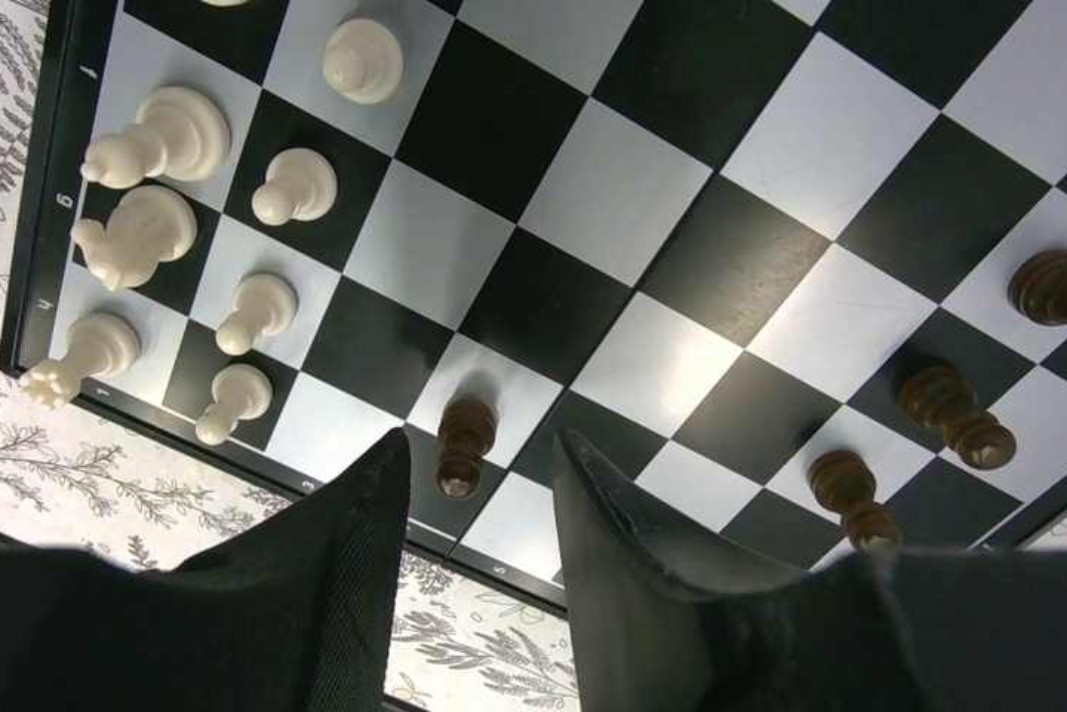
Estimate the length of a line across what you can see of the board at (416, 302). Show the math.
True size ≈ 24.8 cm
Opposite edges: (11, 302), (1006, 302)
Size in pixels = 1006 - 11 = 995 px
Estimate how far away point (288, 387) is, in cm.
17.5
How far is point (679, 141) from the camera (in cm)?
13.6
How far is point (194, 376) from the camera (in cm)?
17.5
